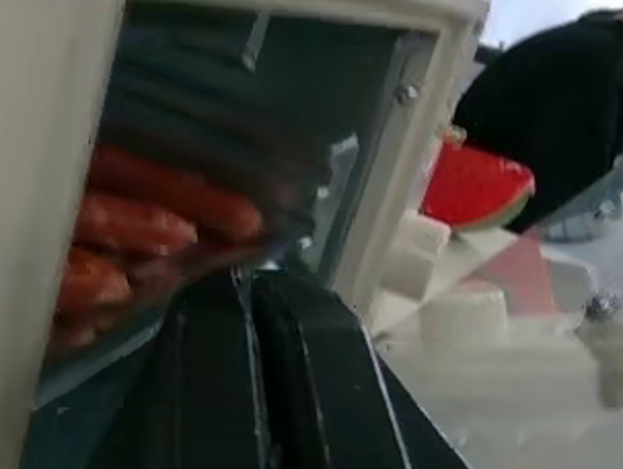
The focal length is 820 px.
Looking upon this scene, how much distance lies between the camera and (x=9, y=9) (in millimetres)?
70

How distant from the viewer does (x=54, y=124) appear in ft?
0.239

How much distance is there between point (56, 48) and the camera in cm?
7.1

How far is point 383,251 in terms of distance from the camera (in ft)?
0.991

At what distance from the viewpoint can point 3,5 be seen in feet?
0.229
